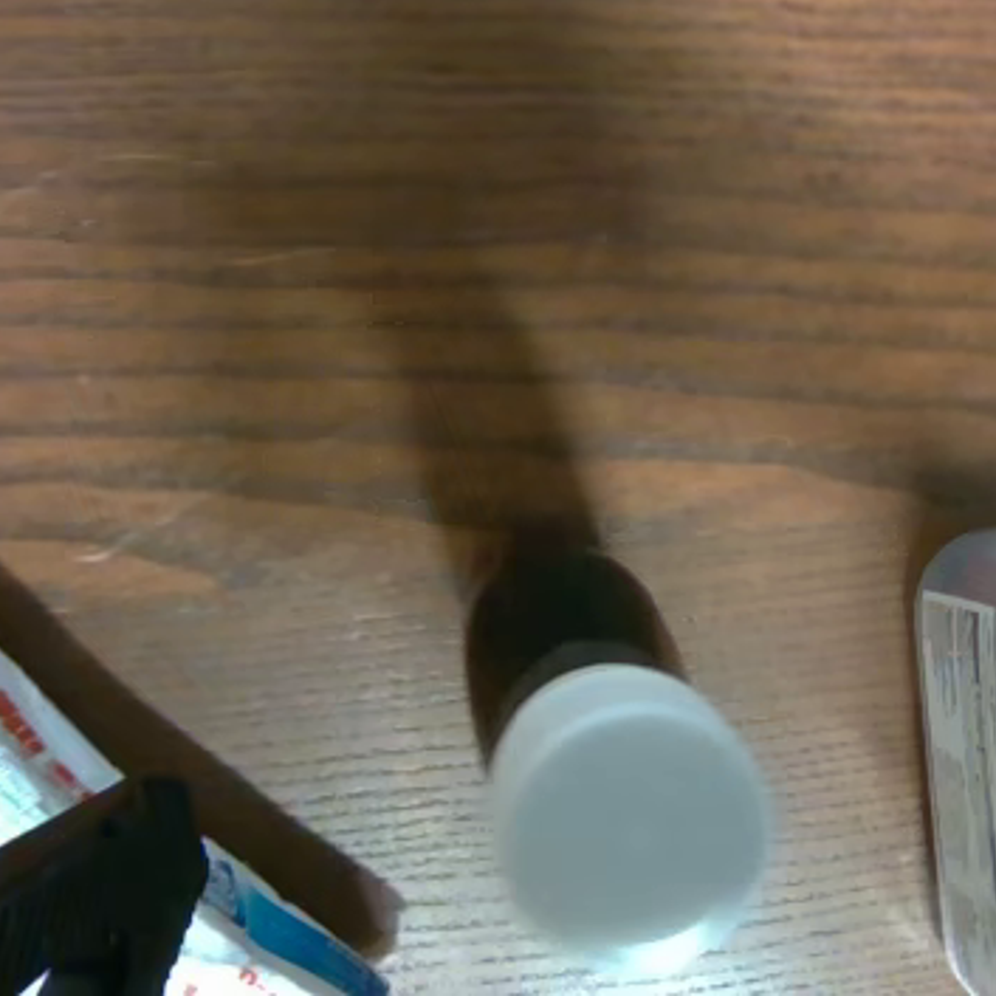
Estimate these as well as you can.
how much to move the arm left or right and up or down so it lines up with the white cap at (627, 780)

2 mm to the right and 5 mm up

